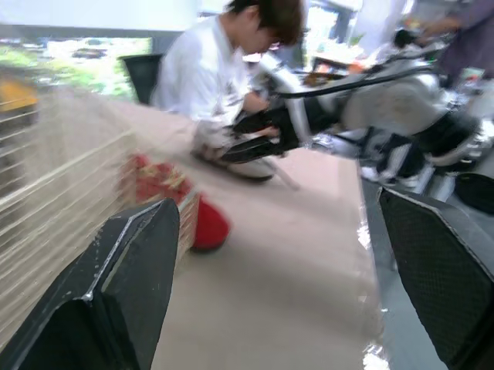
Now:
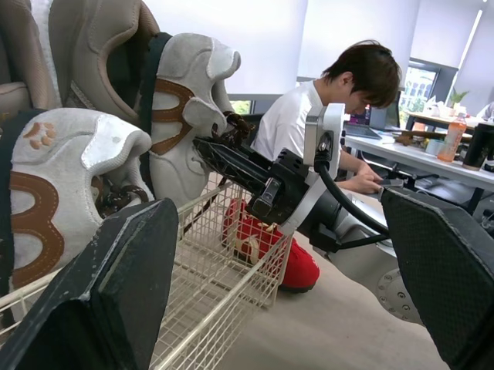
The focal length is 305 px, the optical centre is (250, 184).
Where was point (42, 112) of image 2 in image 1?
out of view
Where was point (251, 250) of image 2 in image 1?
hidden
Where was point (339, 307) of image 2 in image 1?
[251, 261]
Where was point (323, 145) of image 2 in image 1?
moved
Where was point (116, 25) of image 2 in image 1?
out of view
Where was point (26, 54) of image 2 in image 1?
out of view
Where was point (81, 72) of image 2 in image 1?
out of view
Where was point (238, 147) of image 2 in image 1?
moved
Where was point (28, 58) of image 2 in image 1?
out of view
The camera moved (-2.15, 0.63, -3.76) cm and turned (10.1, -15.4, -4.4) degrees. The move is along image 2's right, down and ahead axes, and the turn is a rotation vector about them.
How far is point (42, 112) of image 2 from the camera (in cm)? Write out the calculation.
In image 1: out of view, so can't triangulate
Depth by eye ≈ 16.9 cm
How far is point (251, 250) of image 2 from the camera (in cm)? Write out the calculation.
In image 1: hidden, so can't triangulate
Depth by eye ≈ 40.5 cm
